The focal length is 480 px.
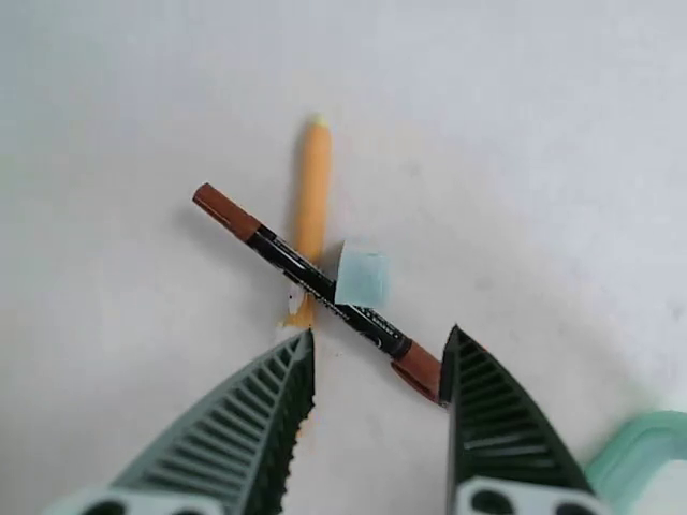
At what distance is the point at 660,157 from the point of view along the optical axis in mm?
199

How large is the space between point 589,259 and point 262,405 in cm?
15.9

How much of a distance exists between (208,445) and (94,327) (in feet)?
0.484

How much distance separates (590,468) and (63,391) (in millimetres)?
231

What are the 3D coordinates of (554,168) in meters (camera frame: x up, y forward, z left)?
(0.037, 0.200, -0.086)

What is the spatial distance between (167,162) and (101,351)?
0.087 metres

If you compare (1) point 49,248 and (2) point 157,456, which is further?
(1) point 49,248

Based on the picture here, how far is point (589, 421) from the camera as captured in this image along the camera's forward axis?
0.209m

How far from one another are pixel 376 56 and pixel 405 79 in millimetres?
15

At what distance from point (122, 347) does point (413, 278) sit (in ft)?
0.426

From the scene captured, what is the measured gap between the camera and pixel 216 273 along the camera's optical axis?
208mm

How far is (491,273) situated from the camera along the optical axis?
20.5cm

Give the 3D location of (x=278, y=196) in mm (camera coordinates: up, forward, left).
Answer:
(26, 204, 28)

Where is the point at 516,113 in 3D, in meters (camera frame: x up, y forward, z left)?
(0.060, 0.199, -0.070)

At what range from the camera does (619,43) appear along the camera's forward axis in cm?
19.5

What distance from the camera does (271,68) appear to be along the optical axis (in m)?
0.200

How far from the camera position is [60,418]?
21.6cm

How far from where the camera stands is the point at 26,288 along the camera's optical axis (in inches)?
8.31

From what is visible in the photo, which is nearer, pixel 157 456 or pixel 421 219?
pixel 157 456

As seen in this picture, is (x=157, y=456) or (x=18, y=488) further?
(x=18, y=488)

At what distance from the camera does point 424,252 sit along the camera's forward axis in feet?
0.673
